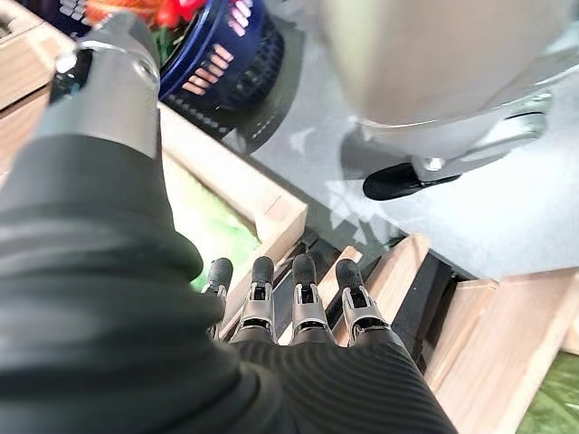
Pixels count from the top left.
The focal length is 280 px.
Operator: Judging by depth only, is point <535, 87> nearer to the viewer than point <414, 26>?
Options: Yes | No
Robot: No
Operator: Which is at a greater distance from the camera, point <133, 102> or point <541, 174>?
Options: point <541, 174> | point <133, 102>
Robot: point <541, 174>
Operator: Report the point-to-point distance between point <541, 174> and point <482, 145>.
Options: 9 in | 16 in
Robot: 16 in
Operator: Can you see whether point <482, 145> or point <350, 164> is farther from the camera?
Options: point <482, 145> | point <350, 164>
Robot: point <350, 164>
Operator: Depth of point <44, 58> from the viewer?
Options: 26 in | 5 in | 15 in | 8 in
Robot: 15 in
